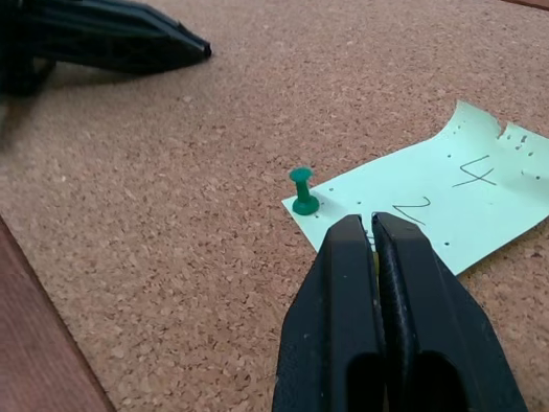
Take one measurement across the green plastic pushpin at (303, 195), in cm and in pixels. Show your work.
Actual size ~ 1.4 cm
Edges: (297, 167), (308, 214)
Size in pixels = sqrt((308 - 297)**2 + (214 - 167)**2) = 48 px
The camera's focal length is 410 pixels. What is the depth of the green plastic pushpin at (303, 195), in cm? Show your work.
Depth = focal length * actual size / size in pixels = 410 * 1.4 / 48 = 12.0 cm
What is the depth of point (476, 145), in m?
0.134
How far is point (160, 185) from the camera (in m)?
0.137
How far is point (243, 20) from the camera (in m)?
0.236
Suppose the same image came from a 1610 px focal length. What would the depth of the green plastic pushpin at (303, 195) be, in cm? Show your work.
Depth = focal length * actual size / size in pixels = 1610 * 1.4 / 48 = 47.0 cm
